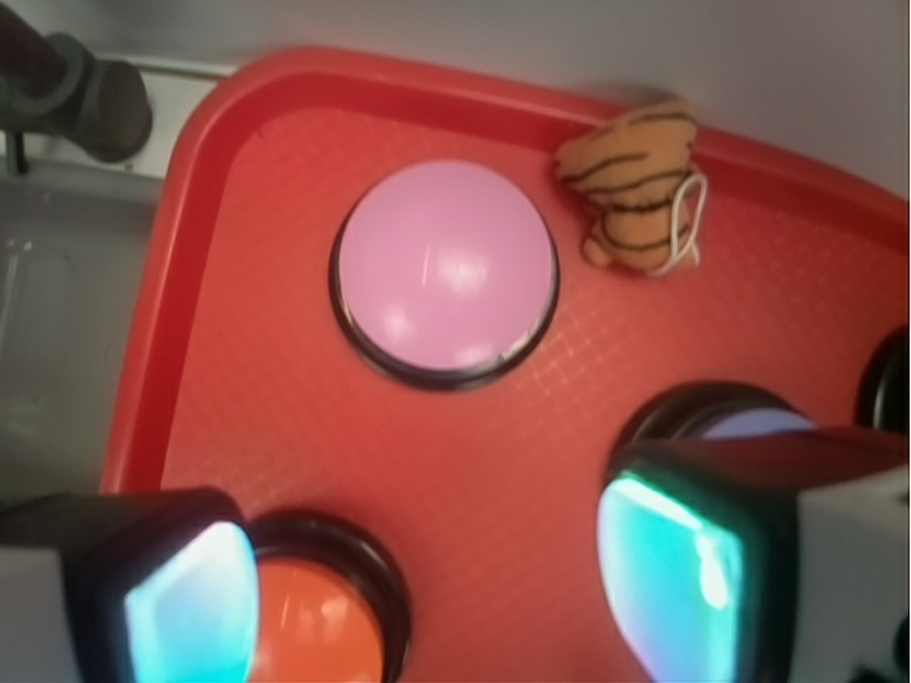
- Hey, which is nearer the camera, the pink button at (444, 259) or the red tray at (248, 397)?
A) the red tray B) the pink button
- B
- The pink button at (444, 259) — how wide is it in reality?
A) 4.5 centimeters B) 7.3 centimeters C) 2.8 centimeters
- B
